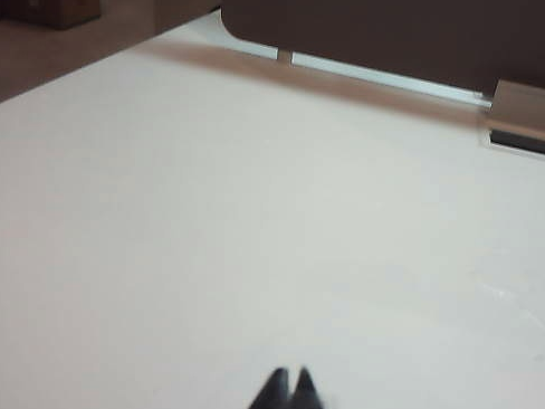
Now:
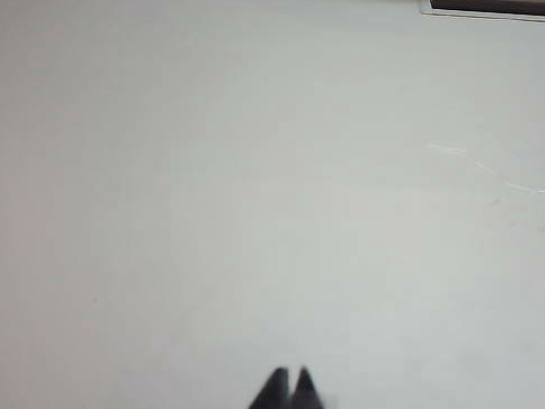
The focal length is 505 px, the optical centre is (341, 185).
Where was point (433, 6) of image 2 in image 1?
[492, 139]
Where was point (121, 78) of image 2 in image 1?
[199, 166]
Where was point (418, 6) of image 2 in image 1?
[477, 137]
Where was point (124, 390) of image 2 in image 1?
out of view
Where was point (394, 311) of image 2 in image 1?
out of view
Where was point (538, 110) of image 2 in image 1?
out of view
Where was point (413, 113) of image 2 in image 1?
[464, 246]
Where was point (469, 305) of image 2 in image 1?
out of view
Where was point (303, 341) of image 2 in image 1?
out of view
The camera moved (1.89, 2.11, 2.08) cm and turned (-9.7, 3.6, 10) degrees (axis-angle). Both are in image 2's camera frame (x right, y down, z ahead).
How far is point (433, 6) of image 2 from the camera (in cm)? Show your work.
In image 1: (492, 139)
Lens distortion: small
Without the rotation = (492, 139) rotated by (9.7, -3.6, -10) degrees = (445, 29)
Parallax in y = 29 - 6 = 23 px
Pixels from centre = 29 - 185 = -156 px
Depth = (focal length × move down - pixels from centre × move ahead) / parallax = (505 × 2.11 - (-156) × 2.08) / 23 = (1065.55 - (-324.48)) / 23 = 1390.03 / 23 = 60.4 cm
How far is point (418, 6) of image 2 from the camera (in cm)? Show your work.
In image 1: (477, 137)
Lens distortion: small
Without the rotation = (477, 137) rotated by (9.7, -3.6, -10) degrees = (430, 29)
Parallax in y = 29 - 6 = 23 px
Pixels from centre = 29 - 185 = -156 px
Depth = (focal length × move down - pixels from centre × move ahead) / parallax = (505 × 2.11 - (-156) × 2.08) / 23 = (1065.55 - (-324.48)) / 23 = 1390.03 / 23 = 60.4 cm
